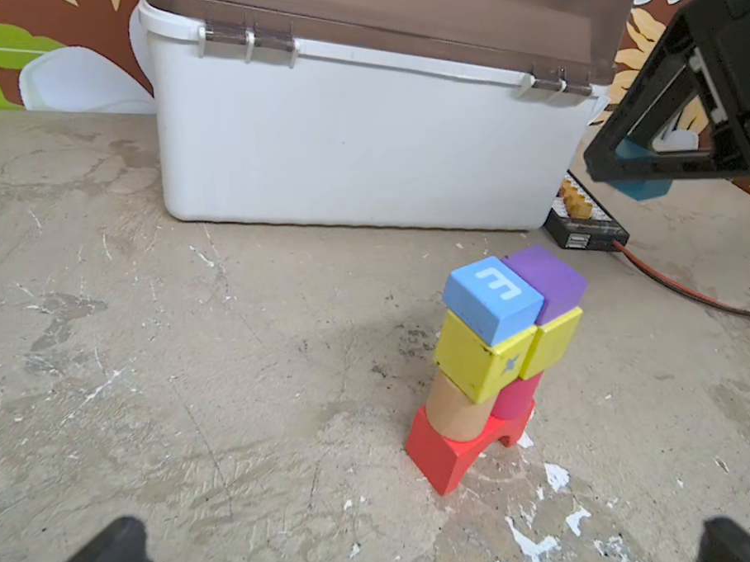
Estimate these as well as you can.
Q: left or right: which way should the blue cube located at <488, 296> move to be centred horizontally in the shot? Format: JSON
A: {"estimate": "left"}
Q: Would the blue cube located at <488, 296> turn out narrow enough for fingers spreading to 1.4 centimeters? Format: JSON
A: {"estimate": false}
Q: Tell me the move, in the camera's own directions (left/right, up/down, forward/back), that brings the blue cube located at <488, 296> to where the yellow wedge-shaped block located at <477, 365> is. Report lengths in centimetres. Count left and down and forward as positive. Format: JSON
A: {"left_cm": 0.4, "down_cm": 2.7, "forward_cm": 0.7}
